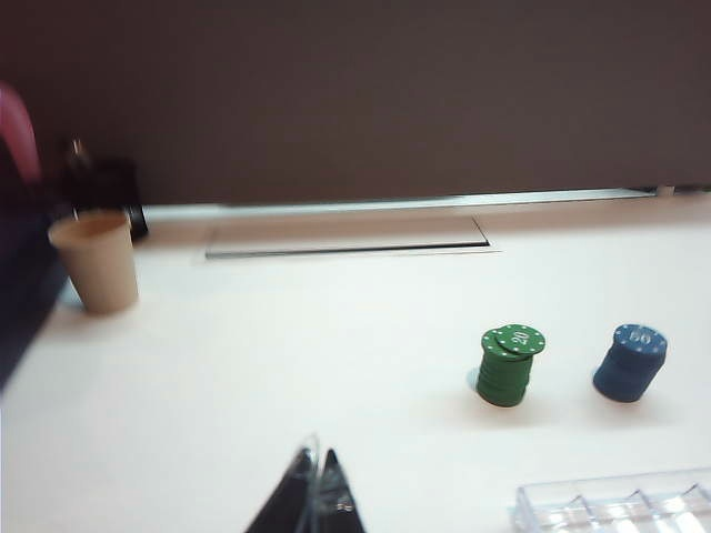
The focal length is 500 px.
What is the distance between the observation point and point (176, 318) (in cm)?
53.3

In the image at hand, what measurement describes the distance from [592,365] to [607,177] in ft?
1.353

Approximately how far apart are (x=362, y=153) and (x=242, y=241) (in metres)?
0.209

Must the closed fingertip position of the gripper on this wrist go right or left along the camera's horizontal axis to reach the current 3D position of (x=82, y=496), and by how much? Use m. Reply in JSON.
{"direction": "left", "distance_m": 0.183}

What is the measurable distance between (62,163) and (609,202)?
2.615ft

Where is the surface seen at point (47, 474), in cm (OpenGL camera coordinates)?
(-22.7, -14.8, -36.2)

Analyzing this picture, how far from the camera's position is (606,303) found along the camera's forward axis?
21.31 inches

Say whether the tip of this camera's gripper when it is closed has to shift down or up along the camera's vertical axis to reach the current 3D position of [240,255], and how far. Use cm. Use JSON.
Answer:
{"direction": "up", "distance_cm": 5.3}

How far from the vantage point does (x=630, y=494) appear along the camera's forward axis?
342 millimetres

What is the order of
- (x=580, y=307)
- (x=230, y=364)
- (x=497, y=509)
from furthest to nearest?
(x=580, y=307), (x=230, y=364), (x=497, y=509)

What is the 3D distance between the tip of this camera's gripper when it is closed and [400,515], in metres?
0.269

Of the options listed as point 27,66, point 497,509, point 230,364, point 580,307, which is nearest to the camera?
point 497,509

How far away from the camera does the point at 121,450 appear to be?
0.381 metres

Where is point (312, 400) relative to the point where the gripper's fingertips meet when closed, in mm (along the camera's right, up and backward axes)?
(-35, -73, -328)

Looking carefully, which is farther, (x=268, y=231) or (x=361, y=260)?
(x=268, y=231)

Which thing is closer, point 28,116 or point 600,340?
point 600,340

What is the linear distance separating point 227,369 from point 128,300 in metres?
0.165

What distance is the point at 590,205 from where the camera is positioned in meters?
0.769

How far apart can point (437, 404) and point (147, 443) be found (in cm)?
22.8

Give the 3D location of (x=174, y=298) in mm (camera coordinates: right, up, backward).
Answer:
(-213, -34, -566)

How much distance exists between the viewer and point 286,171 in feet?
2.383

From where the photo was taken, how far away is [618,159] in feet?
2.454

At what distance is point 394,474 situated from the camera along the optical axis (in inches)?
14.09

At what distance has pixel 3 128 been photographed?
0.616 m

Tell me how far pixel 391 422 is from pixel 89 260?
331mm

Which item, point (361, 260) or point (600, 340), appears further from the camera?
point (361, 260)

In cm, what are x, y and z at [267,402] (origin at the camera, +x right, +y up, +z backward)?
(-8.2, -11.3, -42.2)
